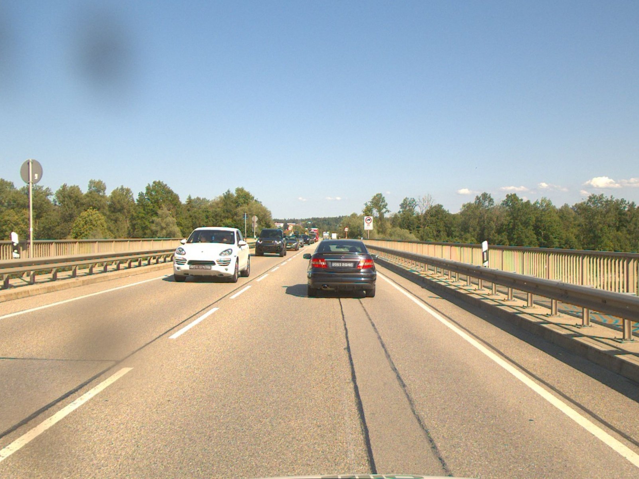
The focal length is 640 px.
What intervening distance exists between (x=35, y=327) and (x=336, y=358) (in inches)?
202

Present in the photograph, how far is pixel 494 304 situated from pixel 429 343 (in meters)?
4.46

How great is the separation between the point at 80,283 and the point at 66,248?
3.95 metres

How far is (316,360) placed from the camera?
7.71 meters

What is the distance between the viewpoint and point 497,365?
7502mm

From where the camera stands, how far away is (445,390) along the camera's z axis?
6.29 meters

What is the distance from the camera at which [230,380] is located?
6685mm

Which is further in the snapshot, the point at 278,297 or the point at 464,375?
the point at 278,297

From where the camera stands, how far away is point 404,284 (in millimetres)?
19729

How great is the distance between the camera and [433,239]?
98.7 feet

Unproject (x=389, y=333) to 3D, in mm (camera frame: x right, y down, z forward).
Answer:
(1090, 1383, 9925)

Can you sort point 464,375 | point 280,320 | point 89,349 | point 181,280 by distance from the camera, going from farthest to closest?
point 181,280 → point 280,320 → point 89,349 → point 464,375

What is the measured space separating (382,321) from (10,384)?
245 inches

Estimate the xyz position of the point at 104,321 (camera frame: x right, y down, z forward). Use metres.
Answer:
(-3.56, 1.30, 10.81)

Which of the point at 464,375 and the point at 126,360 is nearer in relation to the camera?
the point at 464,375

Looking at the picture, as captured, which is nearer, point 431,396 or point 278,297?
point 431,396

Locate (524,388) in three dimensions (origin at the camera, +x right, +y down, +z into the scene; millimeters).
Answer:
(2043, 1421, 6393)

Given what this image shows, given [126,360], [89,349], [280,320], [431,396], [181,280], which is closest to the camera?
[431,396]

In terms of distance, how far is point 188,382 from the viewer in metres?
6.52

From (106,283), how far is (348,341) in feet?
38.2

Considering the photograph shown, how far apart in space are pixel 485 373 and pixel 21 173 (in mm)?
13307

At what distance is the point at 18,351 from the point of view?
8.16m

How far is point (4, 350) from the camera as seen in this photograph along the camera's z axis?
8151 millimetres
